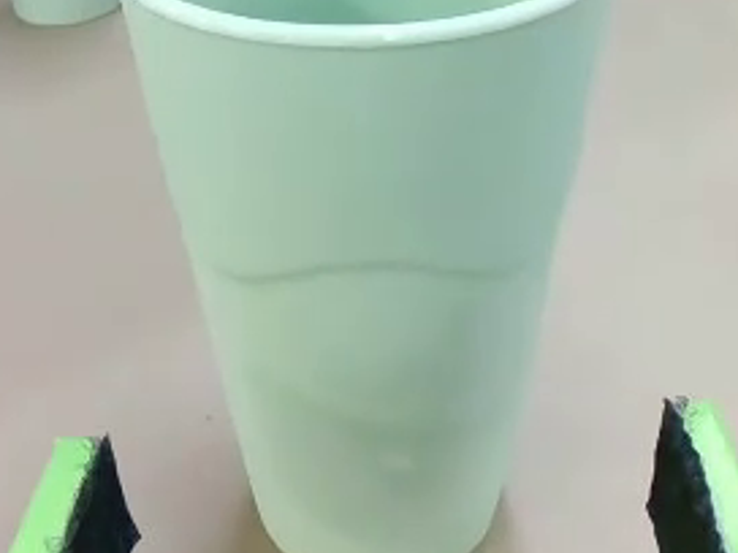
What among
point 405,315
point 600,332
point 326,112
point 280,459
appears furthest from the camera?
point 600,332

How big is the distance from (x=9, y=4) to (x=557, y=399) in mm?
378

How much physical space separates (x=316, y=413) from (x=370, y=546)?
0.054 metres

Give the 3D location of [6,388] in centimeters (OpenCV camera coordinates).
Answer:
(-11.4, 3.8, 29.6)

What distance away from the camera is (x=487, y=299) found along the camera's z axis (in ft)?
0.565

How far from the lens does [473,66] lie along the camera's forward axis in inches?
5.21

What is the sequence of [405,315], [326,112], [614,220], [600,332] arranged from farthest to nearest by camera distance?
[614,220] > [600,332] > [405,315] > [326,112]

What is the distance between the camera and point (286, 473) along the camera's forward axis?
21.5 centimetres

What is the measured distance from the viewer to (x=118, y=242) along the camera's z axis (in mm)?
350

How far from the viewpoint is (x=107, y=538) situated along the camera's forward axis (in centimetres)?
13.1

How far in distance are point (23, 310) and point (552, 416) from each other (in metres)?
0.178

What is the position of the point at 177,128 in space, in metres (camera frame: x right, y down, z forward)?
(-0.031, -0.023, 0.154)

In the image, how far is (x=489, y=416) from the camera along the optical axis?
8.06 inches

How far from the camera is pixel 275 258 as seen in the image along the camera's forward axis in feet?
0.526

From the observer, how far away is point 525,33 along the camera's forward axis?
13.3cm

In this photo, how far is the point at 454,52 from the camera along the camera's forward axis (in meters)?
0.130

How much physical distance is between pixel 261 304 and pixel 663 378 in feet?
0.553

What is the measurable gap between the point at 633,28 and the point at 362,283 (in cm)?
35.5

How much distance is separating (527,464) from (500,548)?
0.030m

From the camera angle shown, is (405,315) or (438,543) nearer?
(405,315)

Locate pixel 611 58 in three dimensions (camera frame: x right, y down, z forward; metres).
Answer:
(0.115, -0.100, 0.443)

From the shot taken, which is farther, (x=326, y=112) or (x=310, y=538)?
(x=310, y=538)
